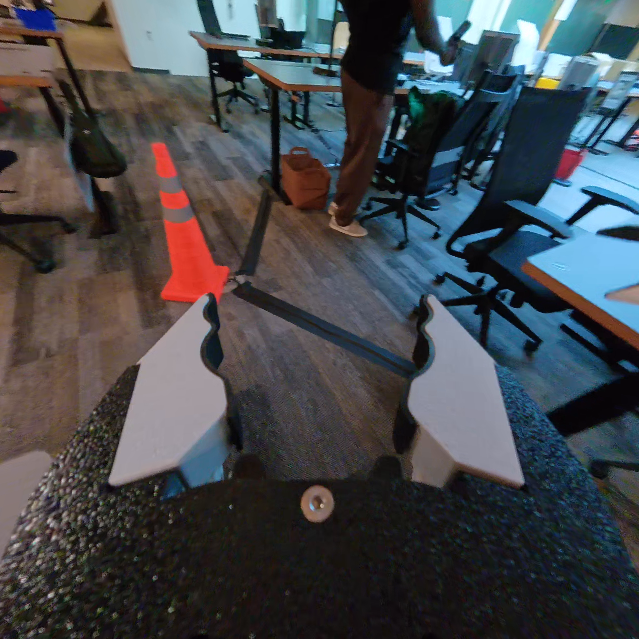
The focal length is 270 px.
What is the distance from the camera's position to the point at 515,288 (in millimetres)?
1105

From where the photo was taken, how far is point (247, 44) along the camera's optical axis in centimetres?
288.7

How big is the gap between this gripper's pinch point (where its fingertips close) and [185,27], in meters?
6.828

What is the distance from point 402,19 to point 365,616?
6.304ft

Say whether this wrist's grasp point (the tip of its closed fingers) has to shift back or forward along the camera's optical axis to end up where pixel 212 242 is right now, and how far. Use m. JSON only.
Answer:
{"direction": "forward", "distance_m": 1.665}

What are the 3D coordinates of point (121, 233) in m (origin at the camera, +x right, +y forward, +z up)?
(-1.306, 1.767, 0.567)

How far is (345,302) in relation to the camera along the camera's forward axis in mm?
1593

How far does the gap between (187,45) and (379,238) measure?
550.7cm

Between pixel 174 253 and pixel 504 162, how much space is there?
58.34 inches

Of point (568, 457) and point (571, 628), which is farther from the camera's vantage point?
point (568, 457)

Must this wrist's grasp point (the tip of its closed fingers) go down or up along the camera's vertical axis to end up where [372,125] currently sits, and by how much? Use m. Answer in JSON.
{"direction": "up", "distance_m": 1.092}

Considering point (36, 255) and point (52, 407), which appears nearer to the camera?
point (52, 407)

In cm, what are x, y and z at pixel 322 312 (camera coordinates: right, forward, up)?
(1.8, 151.3, 3.9)

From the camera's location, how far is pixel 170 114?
133.82 inches

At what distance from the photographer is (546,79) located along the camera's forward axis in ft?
7.490

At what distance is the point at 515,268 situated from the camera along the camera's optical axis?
1.115m

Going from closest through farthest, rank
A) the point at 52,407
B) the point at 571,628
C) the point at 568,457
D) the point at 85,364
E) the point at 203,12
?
1. the point at 571,628
2. the point at 568,457
3. the point at 52,407
4. the point at 85,364
5. the point at 203,12

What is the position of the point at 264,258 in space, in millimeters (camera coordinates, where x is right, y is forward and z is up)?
(-366, 1770, 401)

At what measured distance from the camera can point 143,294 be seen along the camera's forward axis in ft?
4.773

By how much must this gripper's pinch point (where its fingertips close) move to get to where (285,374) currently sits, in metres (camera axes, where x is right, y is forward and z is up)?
(-0.159, 1.085, -0.270)

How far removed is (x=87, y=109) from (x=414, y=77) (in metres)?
3.201

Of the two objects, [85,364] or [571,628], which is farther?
[85,364]

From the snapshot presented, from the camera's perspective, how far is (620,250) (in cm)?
83.3

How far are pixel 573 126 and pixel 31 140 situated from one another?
4072 mm

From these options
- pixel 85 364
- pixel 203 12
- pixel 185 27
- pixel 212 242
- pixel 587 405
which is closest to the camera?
pixel 587 405

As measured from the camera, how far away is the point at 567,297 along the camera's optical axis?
68.8cm

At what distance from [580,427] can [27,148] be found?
13.650ft
